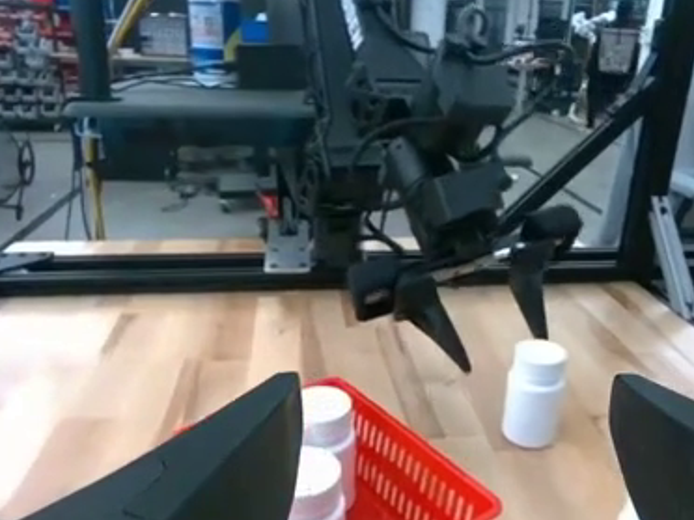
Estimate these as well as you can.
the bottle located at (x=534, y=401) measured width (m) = 0.039
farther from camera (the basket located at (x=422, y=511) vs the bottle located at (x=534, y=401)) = bottle
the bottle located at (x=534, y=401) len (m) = 0.079
